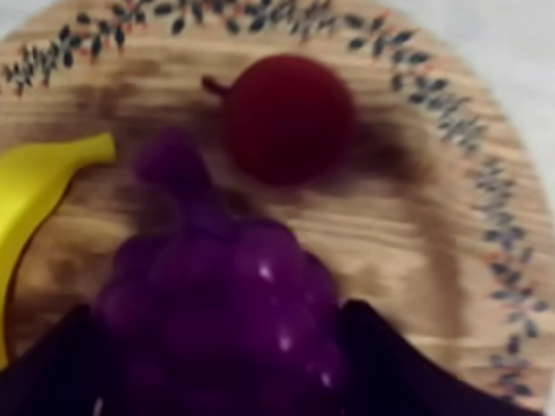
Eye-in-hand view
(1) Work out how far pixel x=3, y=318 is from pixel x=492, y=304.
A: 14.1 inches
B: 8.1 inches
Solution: B
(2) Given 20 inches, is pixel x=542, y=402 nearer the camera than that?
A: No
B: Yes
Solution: B
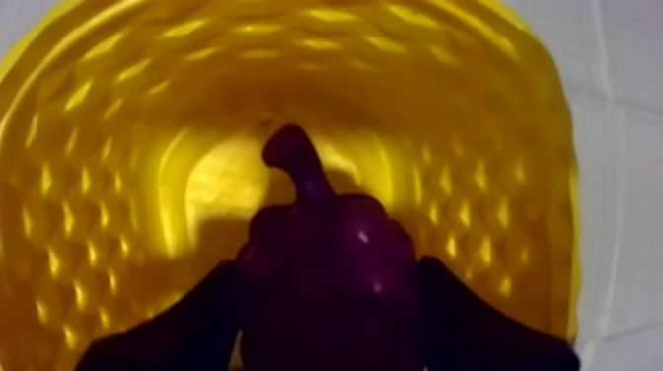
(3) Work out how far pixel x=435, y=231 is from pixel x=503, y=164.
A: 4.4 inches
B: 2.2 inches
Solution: B
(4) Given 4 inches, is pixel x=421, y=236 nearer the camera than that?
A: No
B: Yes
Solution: A
